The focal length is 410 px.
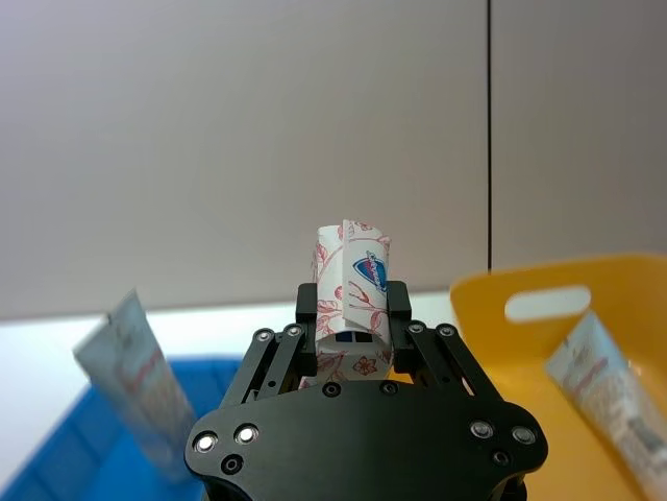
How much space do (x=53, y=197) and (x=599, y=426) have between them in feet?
2.125

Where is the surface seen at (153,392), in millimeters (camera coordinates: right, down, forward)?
(-136, 108, 304)

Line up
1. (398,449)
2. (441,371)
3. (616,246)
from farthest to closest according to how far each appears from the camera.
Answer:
(616,246)
(441,371)
(398,449)

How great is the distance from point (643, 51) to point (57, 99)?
597 millimetres

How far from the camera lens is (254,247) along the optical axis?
20.83 inches

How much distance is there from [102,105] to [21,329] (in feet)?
1.368

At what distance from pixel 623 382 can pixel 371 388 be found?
0.968 ft

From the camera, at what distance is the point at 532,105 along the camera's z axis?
0.402 m

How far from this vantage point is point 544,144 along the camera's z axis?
42.0 centimetres

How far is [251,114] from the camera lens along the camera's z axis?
0.438m

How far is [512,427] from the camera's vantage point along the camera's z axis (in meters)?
0.104

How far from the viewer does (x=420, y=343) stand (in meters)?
0.147

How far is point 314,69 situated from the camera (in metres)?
0.409

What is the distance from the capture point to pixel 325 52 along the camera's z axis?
40.0cm

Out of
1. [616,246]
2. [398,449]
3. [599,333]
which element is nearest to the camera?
[398,449]

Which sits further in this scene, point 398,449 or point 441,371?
point 441,371

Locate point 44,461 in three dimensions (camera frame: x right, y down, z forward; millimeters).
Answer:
(-224, 164, 312)

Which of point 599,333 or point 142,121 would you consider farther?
point 142,121

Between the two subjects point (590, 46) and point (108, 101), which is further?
point (108, 101)

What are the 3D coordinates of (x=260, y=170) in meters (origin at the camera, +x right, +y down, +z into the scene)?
(-0.087, -0.089, 0.471)

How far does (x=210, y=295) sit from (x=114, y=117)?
0.847 ft

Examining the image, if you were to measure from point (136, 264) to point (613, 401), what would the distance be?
560 mm

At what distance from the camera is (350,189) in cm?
47.1
